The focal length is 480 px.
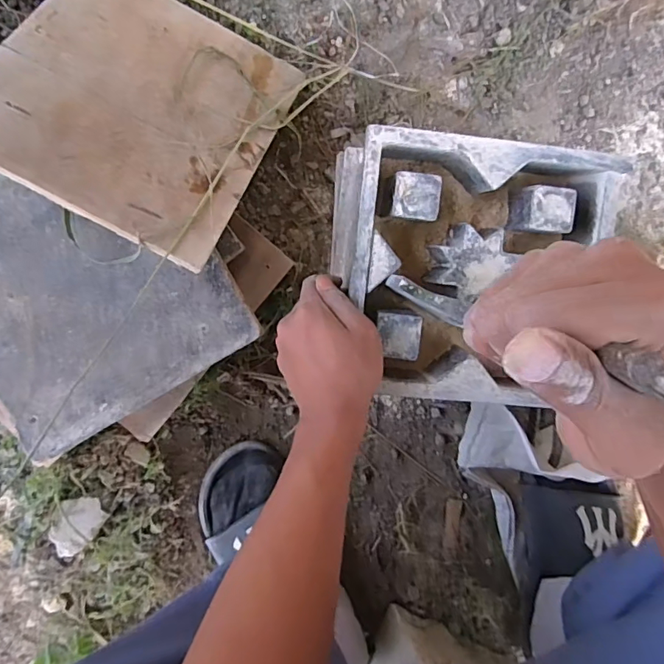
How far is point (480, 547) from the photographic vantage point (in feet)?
2.048

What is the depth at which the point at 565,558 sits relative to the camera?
57.8 centimetres

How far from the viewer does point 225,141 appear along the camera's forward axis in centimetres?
43.0

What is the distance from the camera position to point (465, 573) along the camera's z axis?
61.8 centimetres

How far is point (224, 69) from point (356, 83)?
0.145 m

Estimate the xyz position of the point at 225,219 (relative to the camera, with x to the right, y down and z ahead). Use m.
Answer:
(-0.096, -0.101, 0.415)

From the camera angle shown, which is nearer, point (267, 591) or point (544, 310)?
point (544, 310)

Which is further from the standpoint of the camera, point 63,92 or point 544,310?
point 63,92

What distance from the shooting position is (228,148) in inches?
16.97

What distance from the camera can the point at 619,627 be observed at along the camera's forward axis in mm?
491

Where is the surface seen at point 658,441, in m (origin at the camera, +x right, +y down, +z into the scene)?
(0.105, 0.034, 0.171)

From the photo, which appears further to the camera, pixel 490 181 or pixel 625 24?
pixel 625 24

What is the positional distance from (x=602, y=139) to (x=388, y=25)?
0.277m

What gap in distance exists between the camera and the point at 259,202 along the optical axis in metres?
0.512

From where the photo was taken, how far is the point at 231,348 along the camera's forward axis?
0.468 m

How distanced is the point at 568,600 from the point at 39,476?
0.560 meters

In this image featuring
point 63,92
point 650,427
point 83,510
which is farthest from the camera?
point 83,510

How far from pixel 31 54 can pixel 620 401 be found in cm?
48.8

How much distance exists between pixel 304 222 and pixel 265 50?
0.610ft

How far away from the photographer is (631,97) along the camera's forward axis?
1.790 ft

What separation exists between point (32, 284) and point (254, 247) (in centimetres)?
21.4

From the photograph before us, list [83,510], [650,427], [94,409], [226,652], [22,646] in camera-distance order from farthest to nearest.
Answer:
[22,646], [83,510], [94,409], [226,652], [650,427]

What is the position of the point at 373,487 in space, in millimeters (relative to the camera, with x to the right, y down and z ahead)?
(45, 177, 602)
